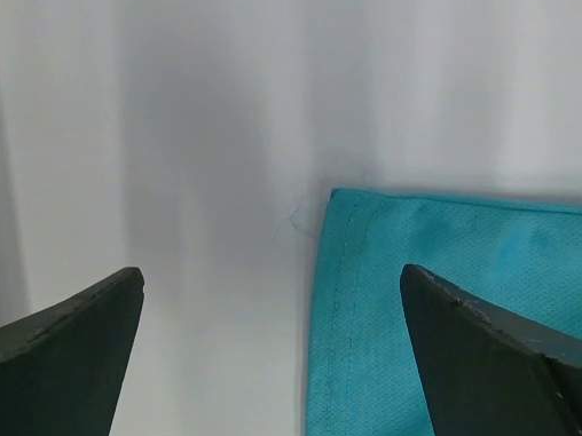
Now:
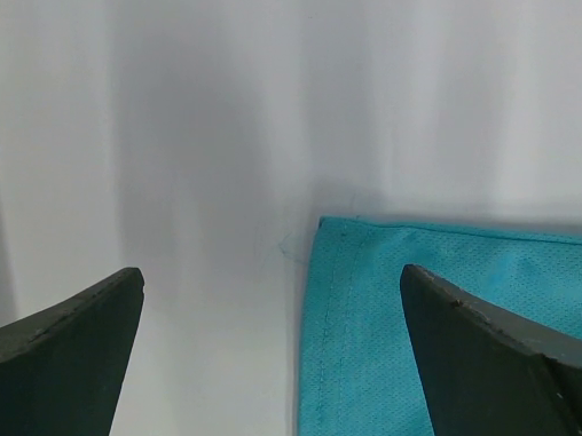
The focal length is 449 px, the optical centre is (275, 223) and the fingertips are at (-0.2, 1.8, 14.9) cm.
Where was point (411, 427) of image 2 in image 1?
[421, 403]
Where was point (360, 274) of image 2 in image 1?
[371, 246]
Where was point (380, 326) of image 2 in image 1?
[391, 300]
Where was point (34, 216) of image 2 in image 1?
[47, 210]
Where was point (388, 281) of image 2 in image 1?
[399, 254]
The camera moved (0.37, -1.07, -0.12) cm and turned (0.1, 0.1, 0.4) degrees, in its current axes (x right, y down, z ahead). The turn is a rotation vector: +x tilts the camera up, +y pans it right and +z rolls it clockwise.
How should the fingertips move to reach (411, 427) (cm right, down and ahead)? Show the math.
In image 1: (421, 403)
Lens distortion: small
Without the rotation = (421, 403) rotated by (-0.1, -0.1, -0.4) degrees = (421, 403)
Parallax in y = 403 - 427 = -24 px
Pixels from centre = 403 - 223 = 180 px
Depth = (focal length * move down - pixels from centre * move ahead) / parallax = (449 * (-1.07) - 180 * (-0.12)) / (-24) = (-480.43 - (-21.6)) / (-24) = -458.83 / (-24) = 19.1 cm
Right of the camera ≈ 5.9 cm
Down from the camera ≈ 8.8 cm
From the fingertips = (right, down, depth) - fingertips = (5.9, 8.8, 19.1) - (-0.2, 1.8, 14.9) = (6.1, 7.0, 4.2) cm
Would the fingertips close on that exact spot? no
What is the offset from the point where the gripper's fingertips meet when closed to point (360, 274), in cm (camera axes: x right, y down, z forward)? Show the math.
In image 1: (371, 246)
Lens distortion: small
Without the rotation = (371, 246) rotated by (-0.1, -0.1, -0.4) degrees = (370, 246)
Parallax in y = 246 - 274 = -28 px
Pixels from centre = 246 - 223 = 23 px
Depth = (focal length * move down - pixels from centre * move ahead) / parallax = (449 * (-1.07) - 23 * (-0.12)) / (-28) = (-480.43 - (-2.76)) / (-28) = -477.67 / (-28) = 17.1 cm
Right of the camera = (x - centre x) * depth / focal length = (360 - 275) * 17.1 / 449 = 3.2 cm
Down from the camera = (y - centre y) * depth / focal length = (274 - 223) * 17.1 / 449 = 1.9 cm
From the fingertips = (right, down, depth) - fingertips = (3.2, 1.9, 17.1) - (-0.2, 1.8, 14.9) = (3.4, 0.1, 2.2) cm
Would the fingertips close on that exact spot? maybe
